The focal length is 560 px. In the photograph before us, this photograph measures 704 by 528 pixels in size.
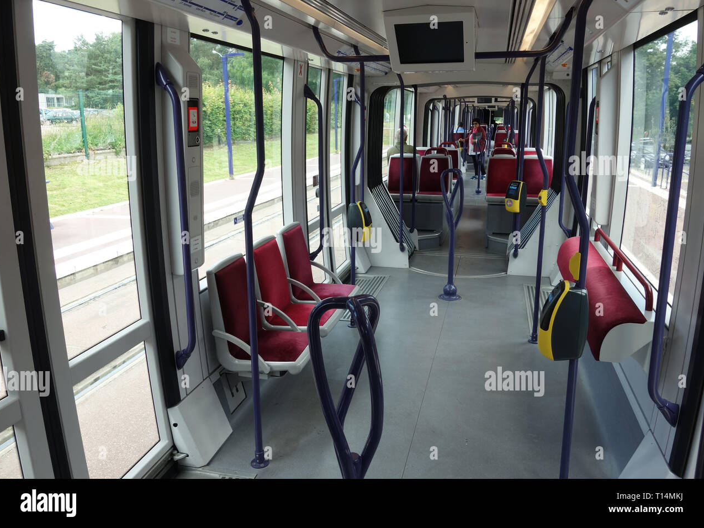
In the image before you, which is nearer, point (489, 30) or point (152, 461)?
point (152, 461)

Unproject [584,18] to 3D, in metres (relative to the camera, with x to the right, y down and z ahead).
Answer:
(0.91, -0.96, 2.19)

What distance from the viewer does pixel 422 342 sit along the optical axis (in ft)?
16.2

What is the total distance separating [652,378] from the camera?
249cm

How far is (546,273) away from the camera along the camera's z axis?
23.0 feet

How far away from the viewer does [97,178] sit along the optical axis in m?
2.77

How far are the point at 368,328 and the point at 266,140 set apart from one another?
3701 mm

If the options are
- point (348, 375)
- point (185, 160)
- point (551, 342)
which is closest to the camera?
point (348, 375)

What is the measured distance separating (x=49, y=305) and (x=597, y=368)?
3664 millimetres

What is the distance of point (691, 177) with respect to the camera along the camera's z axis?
8.82 ft

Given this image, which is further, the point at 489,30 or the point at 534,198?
the point at 534,198

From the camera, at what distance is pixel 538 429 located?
3.55 metres

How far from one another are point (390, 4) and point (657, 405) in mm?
2247

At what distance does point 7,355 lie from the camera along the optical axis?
2.12m

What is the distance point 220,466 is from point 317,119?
3.72m

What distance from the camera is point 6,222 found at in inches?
81.4

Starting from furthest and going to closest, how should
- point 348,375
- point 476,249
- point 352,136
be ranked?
1. point 476,249
2. point 352,136
3. point 348,375

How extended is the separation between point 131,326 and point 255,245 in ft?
4.27

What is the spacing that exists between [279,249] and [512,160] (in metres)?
5.34

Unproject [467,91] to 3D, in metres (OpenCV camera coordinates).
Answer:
(2.05, -3.06, 9.91)

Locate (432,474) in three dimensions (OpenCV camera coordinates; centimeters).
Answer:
(45, 118, 314)

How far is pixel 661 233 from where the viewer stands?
390cm

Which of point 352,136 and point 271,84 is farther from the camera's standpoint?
point 352,136
